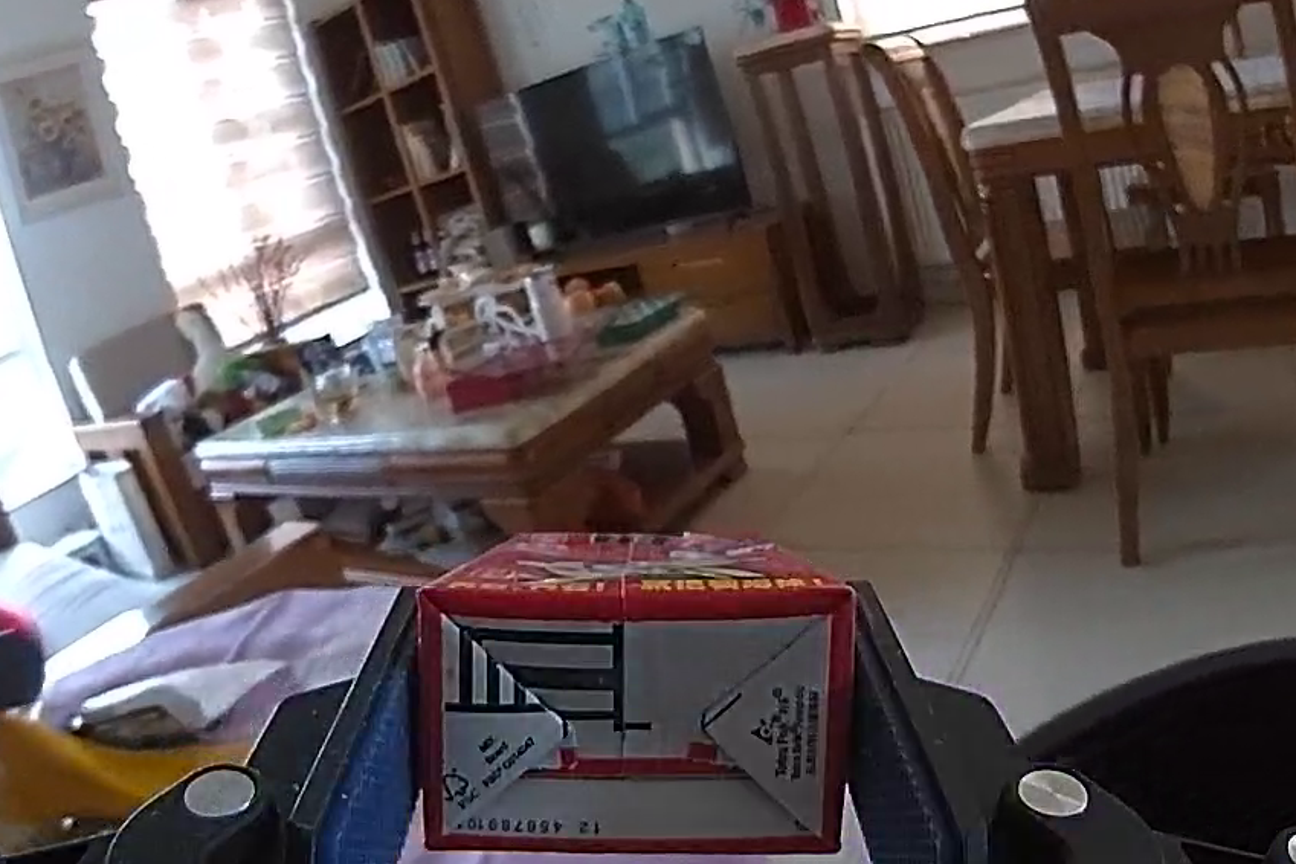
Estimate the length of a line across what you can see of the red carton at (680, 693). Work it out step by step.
True span: about 4.7 cm
Opposite edges: (417, 693), (851, 693)
Span in pixels = 851 - 417 = 434 px
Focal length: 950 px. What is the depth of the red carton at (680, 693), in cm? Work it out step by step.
Depth = focal length * true span / span in pixels = 950 * 4.7 / 434 = 10.3 cm
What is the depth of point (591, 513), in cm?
215.1
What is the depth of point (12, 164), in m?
3.269
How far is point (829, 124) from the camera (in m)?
3.327
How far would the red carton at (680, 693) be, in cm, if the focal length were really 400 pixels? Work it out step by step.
Depth = focal length * true span / span in pixels = 400 * 4.7 / 434 = 4.3 cm
